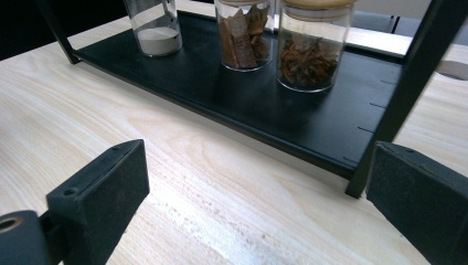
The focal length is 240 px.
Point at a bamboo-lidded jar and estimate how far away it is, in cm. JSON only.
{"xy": [314, 19], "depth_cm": 19.6}
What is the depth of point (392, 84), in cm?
24.3
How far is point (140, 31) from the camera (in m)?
0.297
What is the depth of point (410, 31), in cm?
189.1
